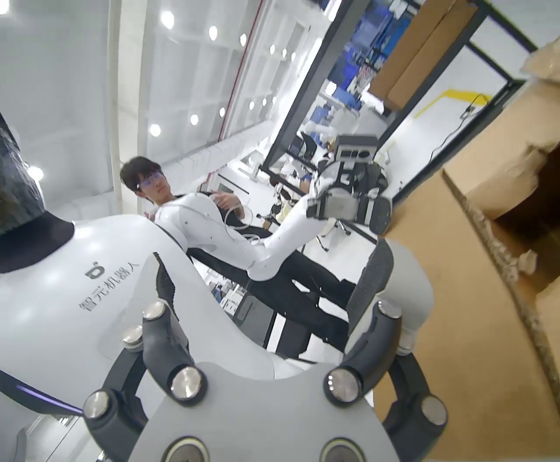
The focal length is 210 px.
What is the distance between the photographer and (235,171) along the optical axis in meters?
5.005

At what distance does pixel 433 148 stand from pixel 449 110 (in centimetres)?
38.2

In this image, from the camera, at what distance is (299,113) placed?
0.828m

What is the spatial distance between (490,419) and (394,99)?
2.560 ft

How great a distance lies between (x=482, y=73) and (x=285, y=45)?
14.692 ft

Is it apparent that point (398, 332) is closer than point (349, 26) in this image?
Yes

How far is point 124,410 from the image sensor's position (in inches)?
2.31

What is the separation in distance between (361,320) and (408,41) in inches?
32.63

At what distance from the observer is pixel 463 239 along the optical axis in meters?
0.183

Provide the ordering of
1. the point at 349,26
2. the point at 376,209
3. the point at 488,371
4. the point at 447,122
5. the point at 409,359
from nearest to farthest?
the point at 409,359
the point at 488,371
the point at 376,209
the point at 349,26
the point at 447,122

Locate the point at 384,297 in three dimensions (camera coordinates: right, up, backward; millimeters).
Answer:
(39, -26, -77)

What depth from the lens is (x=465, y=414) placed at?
0.357 feet

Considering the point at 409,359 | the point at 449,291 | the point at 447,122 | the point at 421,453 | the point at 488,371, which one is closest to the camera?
the point at 421,453

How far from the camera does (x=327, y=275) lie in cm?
108.1

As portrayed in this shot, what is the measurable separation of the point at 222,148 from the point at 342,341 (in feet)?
16.089

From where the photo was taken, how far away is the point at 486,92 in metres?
1.248

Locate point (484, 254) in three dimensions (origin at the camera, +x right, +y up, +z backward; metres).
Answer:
(0.161, -0.021, -0.159)

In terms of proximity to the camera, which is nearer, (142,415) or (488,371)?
(142,415)

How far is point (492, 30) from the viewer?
4.666 ft

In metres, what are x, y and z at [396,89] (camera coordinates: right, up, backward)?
(0.363, 0.426, -0.630)

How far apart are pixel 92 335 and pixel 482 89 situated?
218.6 cm

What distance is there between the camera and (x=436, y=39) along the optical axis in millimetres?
535

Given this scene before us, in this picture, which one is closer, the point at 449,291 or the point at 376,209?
the point at 449,291
